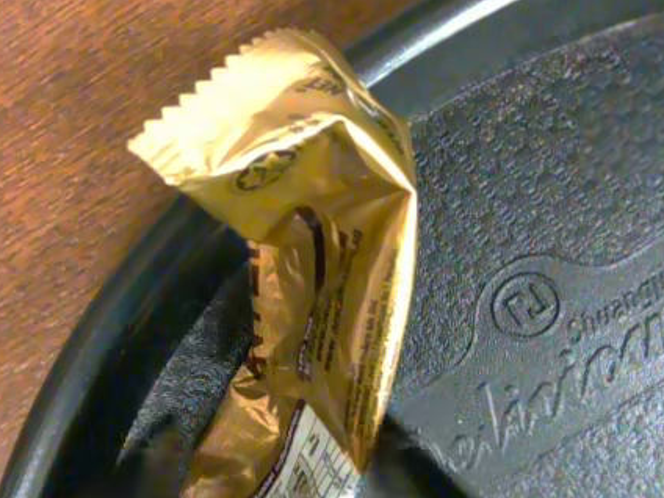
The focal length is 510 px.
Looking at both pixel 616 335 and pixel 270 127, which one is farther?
pixel 616 335

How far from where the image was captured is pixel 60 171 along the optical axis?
0.11 meters

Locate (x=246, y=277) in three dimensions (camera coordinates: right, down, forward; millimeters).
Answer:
(-18, 6, 107)

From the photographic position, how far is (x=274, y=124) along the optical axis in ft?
0.22

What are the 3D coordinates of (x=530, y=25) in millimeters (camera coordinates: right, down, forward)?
(36, -40, 97)

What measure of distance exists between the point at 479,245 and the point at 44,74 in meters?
0.11

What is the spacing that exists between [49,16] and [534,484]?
15.2cm

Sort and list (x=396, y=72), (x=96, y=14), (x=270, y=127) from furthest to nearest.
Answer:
(x=96, y=14), (x=396, y=72), (x=270, y=127)

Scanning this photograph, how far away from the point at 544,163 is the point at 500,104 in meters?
0.01

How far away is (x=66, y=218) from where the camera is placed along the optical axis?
11.5 centimetres

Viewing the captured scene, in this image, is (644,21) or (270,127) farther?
(644,21)

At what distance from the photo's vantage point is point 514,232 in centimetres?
11.0

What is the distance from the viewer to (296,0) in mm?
110

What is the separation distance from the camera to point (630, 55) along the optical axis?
0.11 m

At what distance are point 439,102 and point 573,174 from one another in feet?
0.10

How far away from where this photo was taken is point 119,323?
95 millimetres

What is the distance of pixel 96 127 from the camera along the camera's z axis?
113mm
